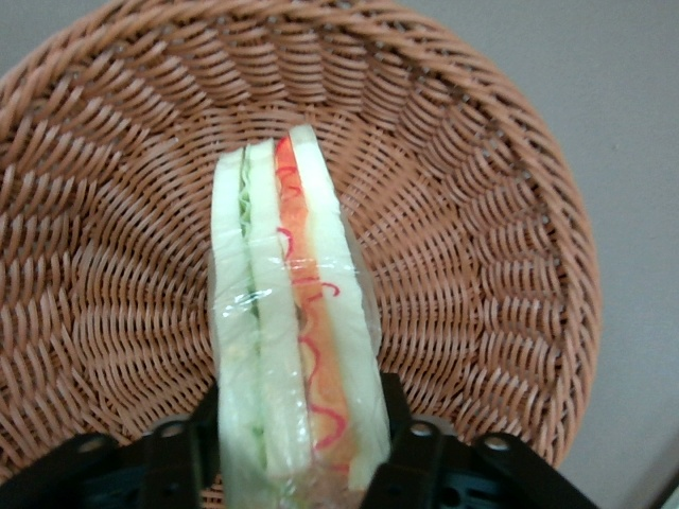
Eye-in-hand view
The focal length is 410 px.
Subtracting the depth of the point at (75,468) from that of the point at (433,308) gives 12.3 cm.
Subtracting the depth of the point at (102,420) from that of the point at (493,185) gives -3.2 cm.
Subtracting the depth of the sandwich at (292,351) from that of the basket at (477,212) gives 7.6 cm.
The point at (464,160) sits 19.5 cm from the camera.
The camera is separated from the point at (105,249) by 21.3 cm.
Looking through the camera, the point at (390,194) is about 21.1 cm away.
